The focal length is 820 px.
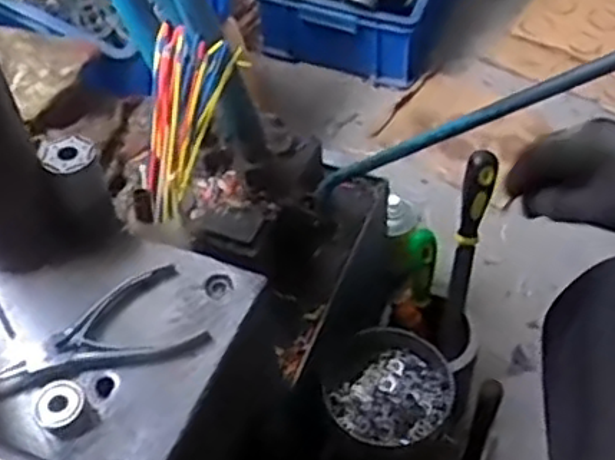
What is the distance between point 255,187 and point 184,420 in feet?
0.916

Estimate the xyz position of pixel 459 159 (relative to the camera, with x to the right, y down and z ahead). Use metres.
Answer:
(0.238, -0.110, 1.271)

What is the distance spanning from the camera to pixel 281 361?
76.2cm

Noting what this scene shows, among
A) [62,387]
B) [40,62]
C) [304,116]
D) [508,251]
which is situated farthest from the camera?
[304,116]

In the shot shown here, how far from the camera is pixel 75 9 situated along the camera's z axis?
3.549 feet

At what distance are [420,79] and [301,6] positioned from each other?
238 millimetres

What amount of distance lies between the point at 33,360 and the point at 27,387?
0.058ft

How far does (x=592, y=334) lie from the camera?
0.548 meters

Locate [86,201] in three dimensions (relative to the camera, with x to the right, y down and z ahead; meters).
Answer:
(-0.160, -0.021, 0.609)

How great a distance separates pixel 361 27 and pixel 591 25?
0.472 metres

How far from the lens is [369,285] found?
3.198ft

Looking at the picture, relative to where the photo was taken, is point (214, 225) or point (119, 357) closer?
point (119, 357)

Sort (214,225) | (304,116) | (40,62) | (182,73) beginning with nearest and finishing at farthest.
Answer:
(182,73) → (214,225) → (40,62) → (304,116)

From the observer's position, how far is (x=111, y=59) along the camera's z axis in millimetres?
949

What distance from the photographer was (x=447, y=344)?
3.034 feet

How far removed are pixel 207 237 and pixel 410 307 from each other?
0.278 metres

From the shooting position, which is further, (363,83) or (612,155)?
(363,83)

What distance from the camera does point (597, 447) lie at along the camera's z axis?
538 mm

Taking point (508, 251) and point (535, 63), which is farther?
point (535, 63)

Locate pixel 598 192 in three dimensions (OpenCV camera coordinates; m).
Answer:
(0.205, -0.026, 0.566)

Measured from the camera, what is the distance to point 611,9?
1.522 metres

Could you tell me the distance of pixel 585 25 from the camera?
149.5 cm

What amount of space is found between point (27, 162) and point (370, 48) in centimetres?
89.0
